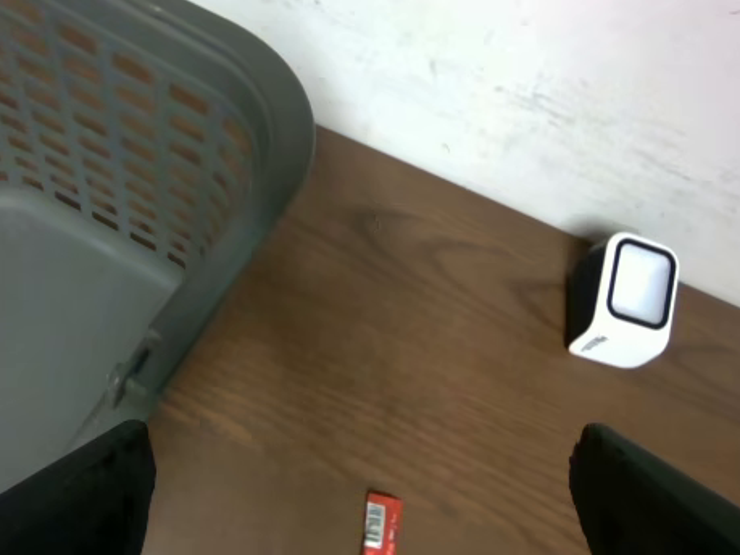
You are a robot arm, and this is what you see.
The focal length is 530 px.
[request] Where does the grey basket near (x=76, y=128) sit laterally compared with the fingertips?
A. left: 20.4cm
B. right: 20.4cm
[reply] A.
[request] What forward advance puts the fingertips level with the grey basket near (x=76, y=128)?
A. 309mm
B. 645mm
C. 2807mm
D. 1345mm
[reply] A.
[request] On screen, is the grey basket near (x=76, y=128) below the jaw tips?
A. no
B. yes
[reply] A.
